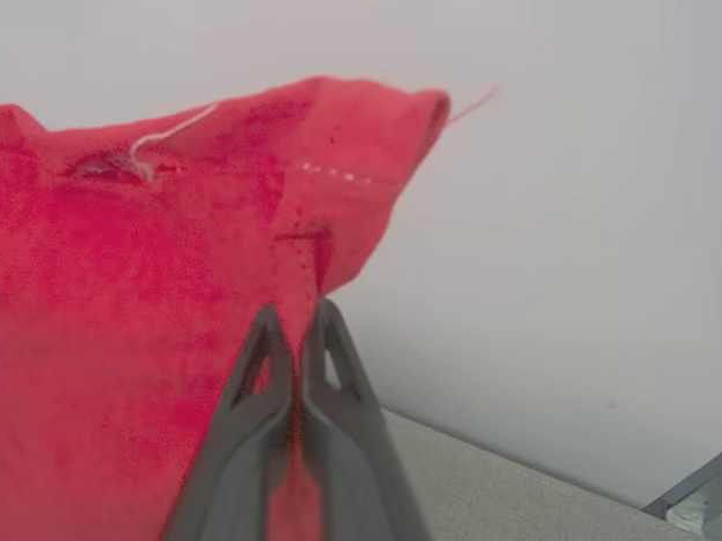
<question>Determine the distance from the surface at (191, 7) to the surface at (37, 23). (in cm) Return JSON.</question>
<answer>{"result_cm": 14.8}</answer>
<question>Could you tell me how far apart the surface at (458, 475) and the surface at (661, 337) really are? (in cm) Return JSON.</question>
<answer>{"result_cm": 20.7}</answer>
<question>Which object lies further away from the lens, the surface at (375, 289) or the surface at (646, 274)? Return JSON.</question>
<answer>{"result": "surface at (375, 289)"}</answer>
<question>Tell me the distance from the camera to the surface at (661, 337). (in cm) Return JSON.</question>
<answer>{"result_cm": 49.9}</answer>
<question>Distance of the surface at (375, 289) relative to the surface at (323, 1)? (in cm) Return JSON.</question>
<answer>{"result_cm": 27.5}</answer>
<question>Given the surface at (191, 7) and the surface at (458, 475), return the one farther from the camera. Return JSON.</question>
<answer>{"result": "surface at (458, 475)"}</answer>
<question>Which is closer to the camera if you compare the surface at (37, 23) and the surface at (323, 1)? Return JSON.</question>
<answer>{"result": "surface at (323, 1)"}</answer>
